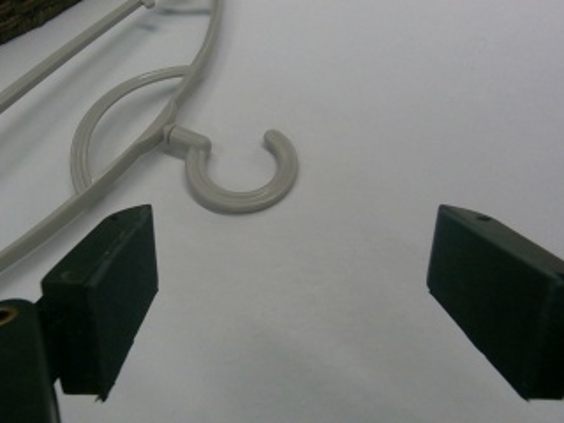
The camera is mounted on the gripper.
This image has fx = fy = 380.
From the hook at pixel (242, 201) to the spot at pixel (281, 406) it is 0.104 meters.
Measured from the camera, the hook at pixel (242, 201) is 0.212 meters away.
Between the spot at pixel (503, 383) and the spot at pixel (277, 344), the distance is 0.093 meters.
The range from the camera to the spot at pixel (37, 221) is 0.209 meters.
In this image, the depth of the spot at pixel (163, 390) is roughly 0.159 meters.
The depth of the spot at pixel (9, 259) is 0.193 meters.
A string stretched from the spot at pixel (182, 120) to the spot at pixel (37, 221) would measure 0.107 meters.
